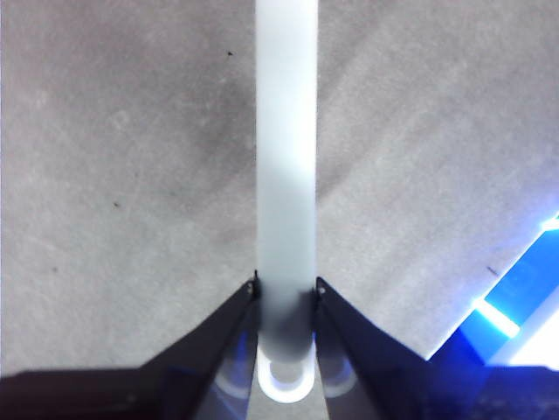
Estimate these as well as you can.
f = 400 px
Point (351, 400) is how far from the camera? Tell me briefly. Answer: It's about 3.4 inches away.
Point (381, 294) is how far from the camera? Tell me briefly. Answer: It's about 11.0 inches away.
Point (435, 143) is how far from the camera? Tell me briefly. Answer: It's about 10.9 inches away.
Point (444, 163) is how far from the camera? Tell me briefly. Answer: It's about 10.9 inches away.
